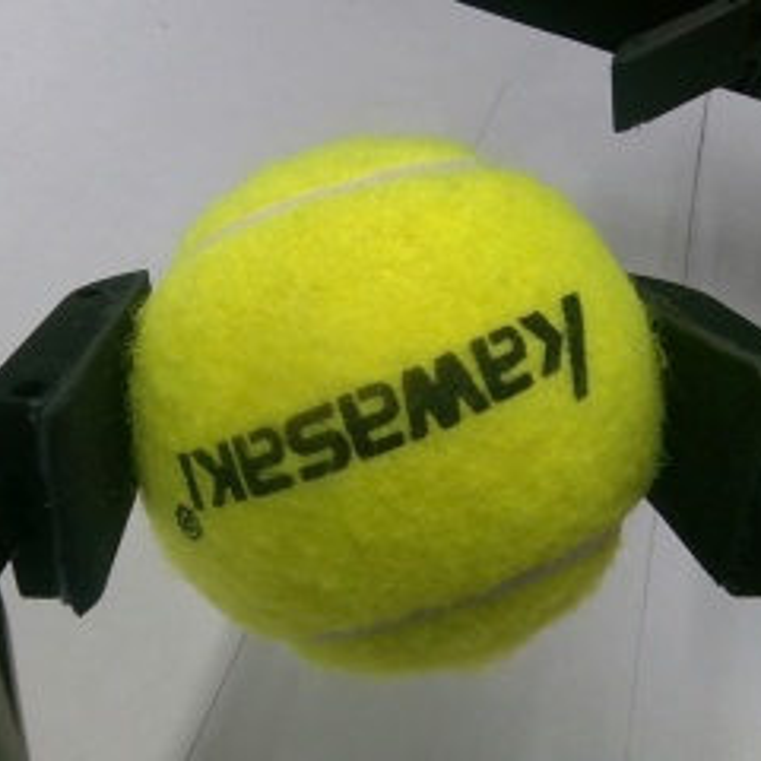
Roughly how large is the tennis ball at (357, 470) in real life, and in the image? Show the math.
Physical size ~ 5.1 cm
Edge pixels: (275, 635), (506, 173)
Size in the image = sqrt((506 - 275)**2 + (635 - 173)**2) = 517 px
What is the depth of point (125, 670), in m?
0.152
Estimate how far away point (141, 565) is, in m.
0.167
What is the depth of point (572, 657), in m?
0.170
